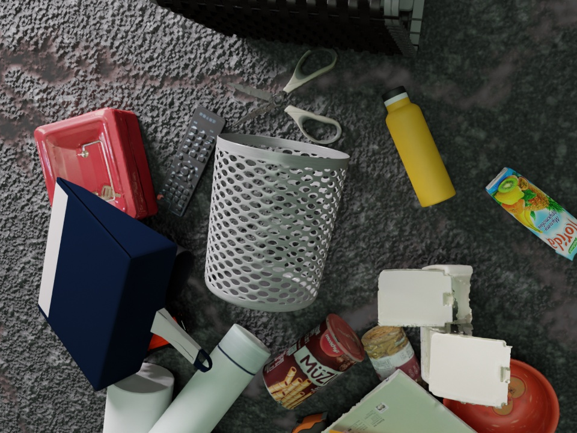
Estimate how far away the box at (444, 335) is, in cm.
59.9
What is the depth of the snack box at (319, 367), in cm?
72.2
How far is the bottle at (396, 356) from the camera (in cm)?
70.1
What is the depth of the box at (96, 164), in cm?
75.9
